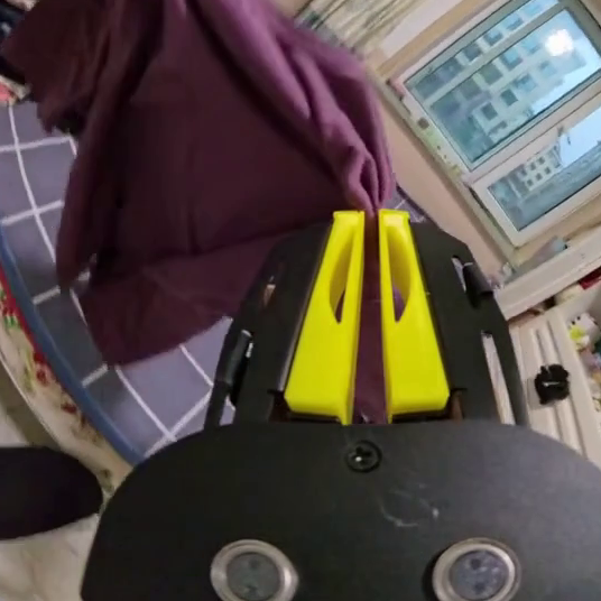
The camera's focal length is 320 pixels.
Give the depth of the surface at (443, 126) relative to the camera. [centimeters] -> 188.5 cm.
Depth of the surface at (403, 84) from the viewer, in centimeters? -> 175.2 cm.
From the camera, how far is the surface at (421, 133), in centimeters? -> 173.7 cm.
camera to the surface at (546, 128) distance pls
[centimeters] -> 145.0 cm.
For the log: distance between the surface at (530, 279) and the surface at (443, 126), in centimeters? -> 128.0 cm.
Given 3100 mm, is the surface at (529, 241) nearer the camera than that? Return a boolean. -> True
